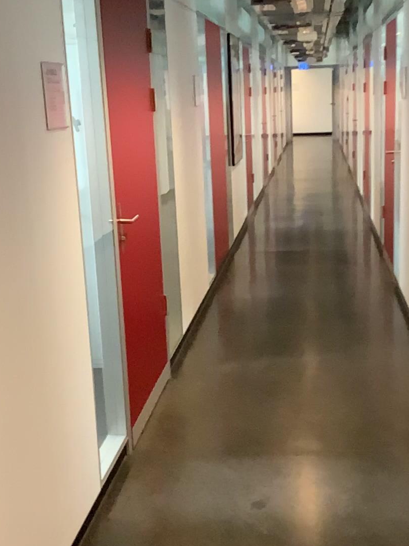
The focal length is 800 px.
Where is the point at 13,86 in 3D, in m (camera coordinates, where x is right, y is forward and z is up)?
(-0.55, 2.34, 0.54)

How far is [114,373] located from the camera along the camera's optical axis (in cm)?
353

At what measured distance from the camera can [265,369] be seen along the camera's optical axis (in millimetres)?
4686

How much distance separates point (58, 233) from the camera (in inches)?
110

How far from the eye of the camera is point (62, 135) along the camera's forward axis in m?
2.87

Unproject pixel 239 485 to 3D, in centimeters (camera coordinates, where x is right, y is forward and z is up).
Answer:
(15, 332, -88)

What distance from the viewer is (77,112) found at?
317 centimetres

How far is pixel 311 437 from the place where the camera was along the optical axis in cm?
374

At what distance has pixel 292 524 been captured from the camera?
3.02 metres

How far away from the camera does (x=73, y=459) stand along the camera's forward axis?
9.53 ft

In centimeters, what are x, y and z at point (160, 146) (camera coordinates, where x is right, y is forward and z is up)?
(-25, 454, 72)

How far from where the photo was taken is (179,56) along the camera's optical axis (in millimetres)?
4914
